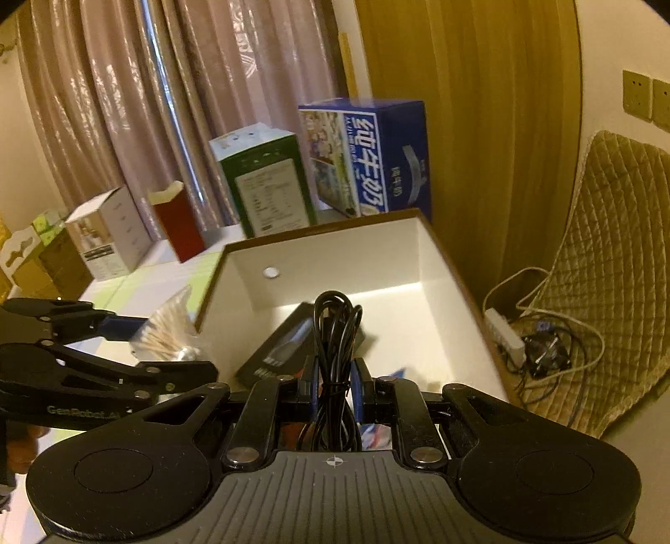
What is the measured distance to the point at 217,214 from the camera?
57.90 inches

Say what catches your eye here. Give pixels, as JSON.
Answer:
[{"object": "coiled cable", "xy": [335, 334]}]

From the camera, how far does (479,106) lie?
489 mm

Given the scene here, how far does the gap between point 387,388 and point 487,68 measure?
63.2cm

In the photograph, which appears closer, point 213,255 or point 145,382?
point 145,382

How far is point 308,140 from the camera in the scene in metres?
0.59

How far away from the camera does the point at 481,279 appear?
0.75m

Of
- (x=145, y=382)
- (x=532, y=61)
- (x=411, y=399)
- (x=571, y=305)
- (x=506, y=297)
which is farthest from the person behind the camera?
(x=506, y=297)

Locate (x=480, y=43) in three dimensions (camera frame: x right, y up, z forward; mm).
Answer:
(275, 464, 404)

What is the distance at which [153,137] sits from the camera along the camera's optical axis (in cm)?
120.3

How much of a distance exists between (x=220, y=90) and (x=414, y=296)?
4.213 feet

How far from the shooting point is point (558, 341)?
59.4 cm

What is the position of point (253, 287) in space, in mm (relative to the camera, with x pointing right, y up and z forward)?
(-108, 4, 415)

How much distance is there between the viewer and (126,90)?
1027mm

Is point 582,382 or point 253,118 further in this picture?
point 253,118

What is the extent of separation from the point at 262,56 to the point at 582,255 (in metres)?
1.32

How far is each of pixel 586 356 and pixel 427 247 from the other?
20.54 inches

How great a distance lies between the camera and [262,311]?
0.44m
